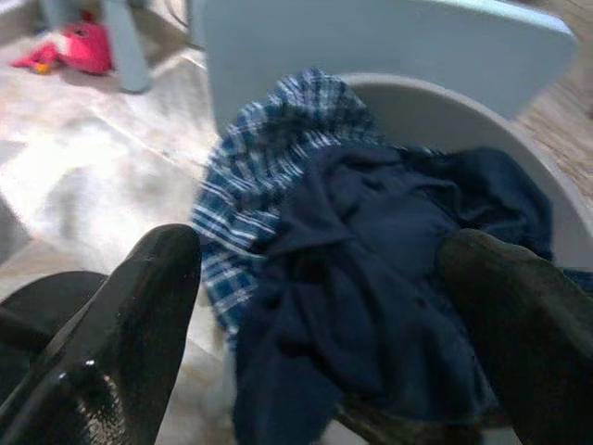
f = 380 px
Looking at point x=157, y=211 and point x=483, y=43, the one further back is point x=157, y=211.
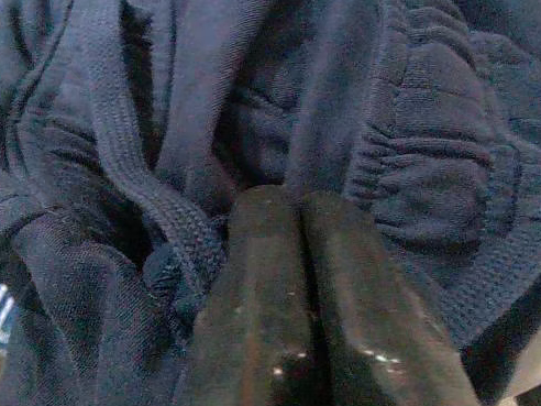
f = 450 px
Looking at point x=319, y=242 and point x=100, y=65, the one further back is point x=100, y=65.
